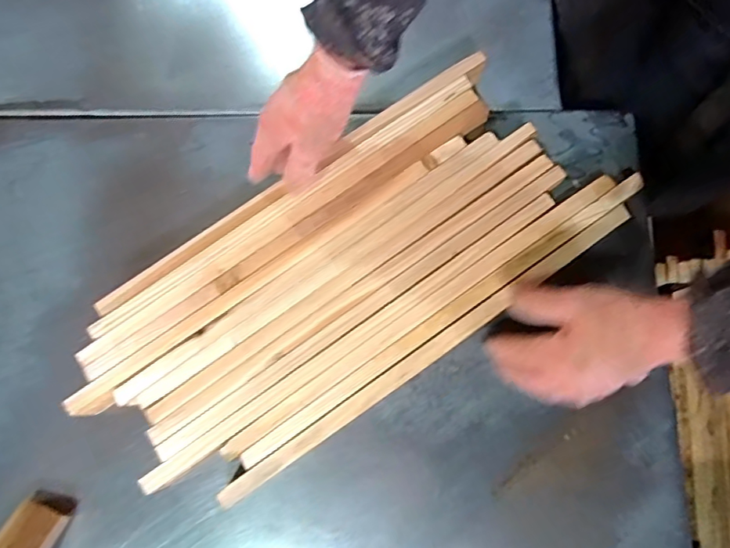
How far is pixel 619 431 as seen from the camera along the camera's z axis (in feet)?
1.686

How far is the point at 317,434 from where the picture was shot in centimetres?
48.7

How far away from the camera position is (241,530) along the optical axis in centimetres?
51.4

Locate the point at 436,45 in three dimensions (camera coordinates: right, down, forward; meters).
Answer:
(0.089, -0.286, 0.629)

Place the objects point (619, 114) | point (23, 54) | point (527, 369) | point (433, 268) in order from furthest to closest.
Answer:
point (23, 54) > point (619, 114) > point (433, 268) > point (527, 369)

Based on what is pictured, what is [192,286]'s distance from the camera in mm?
523

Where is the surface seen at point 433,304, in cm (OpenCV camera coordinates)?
(7.0, 3.1, 51.1)

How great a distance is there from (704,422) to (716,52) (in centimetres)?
50.8

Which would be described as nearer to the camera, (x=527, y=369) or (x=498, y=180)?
(x=527, y=369)

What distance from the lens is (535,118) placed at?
2.004ft

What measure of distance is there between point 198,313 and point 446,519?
32.7 centimetres

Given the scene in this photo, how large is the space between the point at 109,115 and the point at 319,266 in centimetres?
34.6

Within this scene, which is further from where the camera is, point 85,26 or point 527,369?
point 85,26

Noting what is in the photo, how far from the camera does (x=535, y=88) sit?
2.041ft

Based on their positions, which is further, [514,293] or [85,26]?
[85,26]

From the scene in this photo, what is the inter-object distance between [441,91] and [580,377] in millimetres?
335

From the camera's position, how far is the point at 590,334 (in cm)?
42.4

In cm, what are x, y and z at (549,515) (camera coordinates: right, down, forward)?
(18.5, 24.2, 50.5)

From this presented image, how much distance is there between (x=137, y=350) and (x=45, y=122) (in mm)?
335

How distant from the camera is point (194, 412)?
0.496m

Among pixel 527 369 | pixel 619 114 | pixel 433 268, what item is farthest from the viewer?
pixel 619 114

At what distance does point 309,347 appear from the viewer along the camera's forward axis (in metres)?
0.506

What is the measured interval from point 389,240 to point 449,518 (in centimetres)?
28.9
